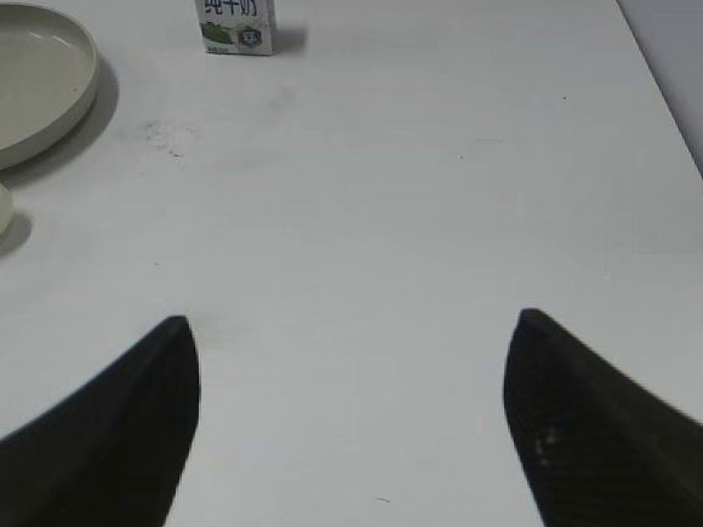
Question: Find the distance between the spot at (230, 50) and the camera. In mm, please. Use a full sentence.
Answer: Seen from the camera, the spot at (230, 50) lies at a depth of 537 mm.

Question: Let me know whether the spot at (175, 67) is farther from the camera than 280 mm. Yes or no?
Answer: yes

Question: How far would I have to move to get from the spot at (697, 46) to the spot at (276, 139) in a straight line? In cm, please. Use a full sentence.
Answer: Measured point to point, the spot at (697, 46) and the spot at (276, 139) are 33.3 cm apart.

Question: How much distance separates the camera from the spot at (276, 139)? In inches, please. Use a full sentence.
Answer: From the lens, the spot at (276, 139) is about 18.6 in away.

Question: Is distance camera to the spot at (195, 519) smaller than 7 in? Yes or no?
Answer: no

